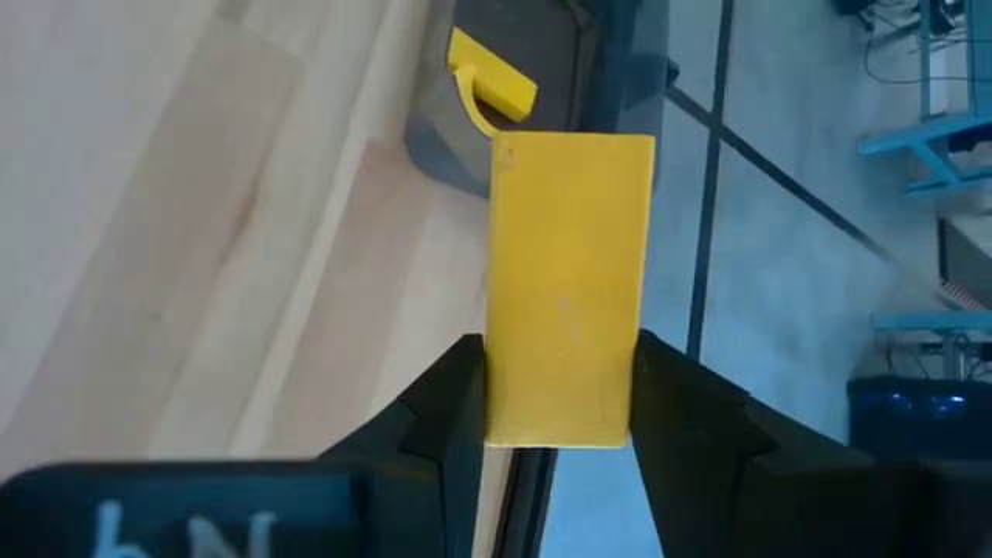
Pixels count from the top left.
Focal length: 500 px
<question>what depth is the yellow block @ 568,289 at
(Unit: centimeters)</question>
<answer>Estimated at 9.6 centimeters.</answer>
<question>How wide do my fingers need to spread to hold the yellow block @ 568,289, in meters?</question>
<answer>roughly 0.029 meters</answer>
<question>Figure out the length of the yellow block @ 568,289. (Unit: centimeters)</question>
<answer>Around 6.0 centimeters long.</answer>
